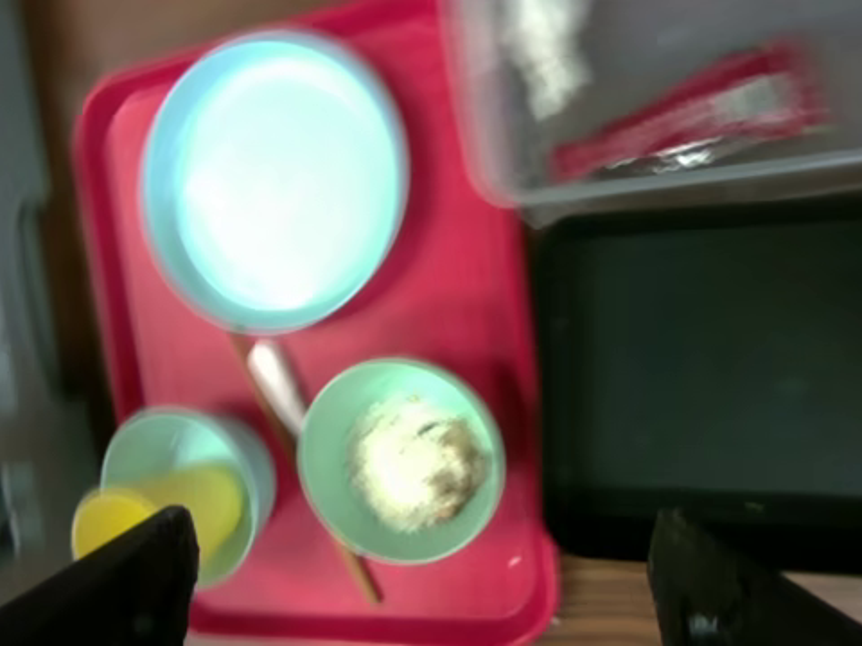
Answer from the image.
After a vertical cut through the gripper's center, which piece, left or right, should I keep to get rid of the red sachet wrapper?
left
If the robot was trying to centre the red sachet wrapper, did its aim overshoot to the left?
yes
